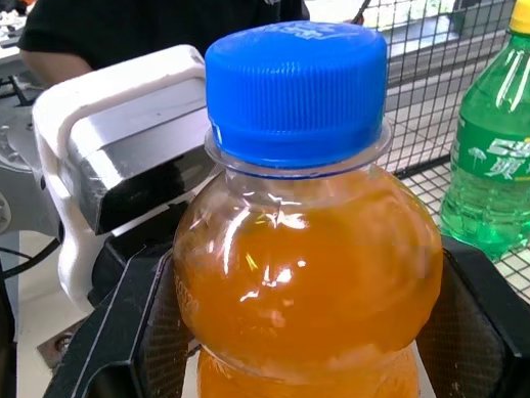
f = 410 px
Query: How wide does the hand have to open to take the ribbed blue plastic cap in centimetres? Return JSON.
Result: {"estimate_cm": 2.8}
Query: Tell me how far into the scene the ribbed blue plastic cap sits, measured from the camera. In centimetres, please. Return JSON.
Result: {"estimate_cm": 5.6}
